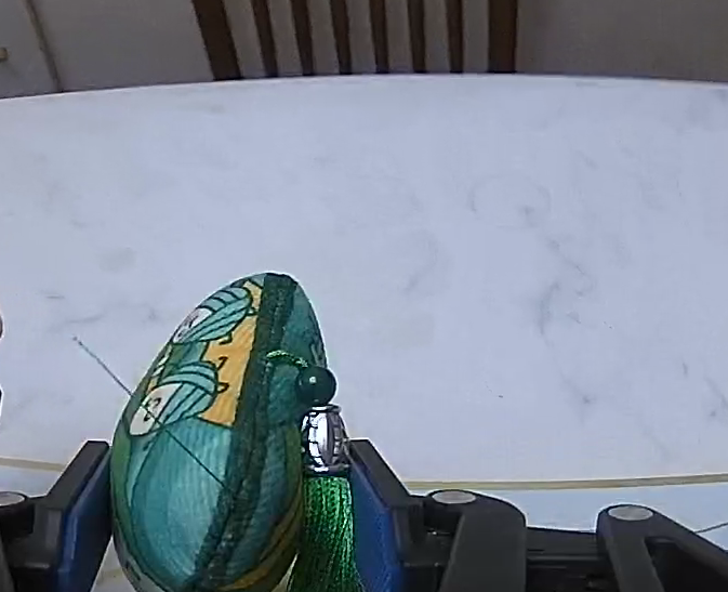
> does the green patterned fabric pouch sit further than 0.26 m away from the lens
Return a boolean.
False
> What's the depth of the surface at [330, 466] in this frame?
About 0.126 m
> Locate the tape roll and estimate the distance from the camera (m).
Tape roll not visible
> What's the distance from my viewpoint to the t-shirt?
Can't see any t-shirt
